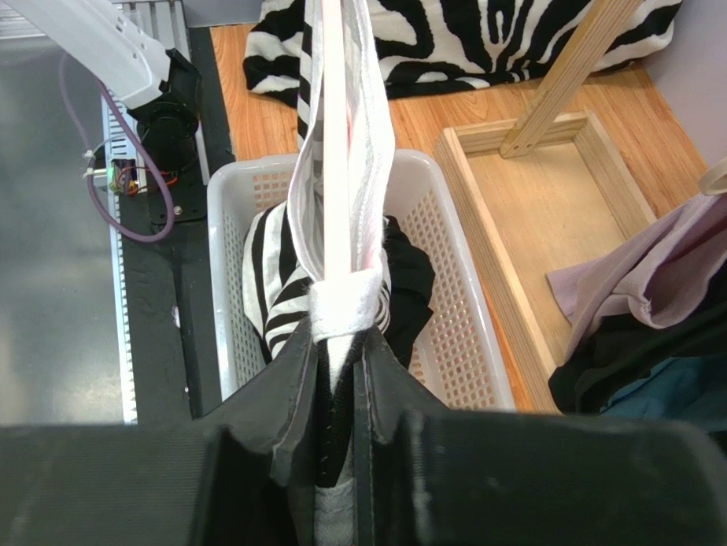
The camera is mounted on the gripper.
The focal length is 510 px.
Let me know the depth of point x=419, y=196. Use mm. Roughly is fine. 613
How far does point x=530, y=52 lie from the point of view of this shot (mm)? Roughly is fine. 760
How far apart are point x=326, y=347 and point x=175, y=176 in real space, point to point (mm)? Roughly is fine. 587
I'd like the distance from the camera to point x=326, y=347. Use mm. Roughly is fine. 114
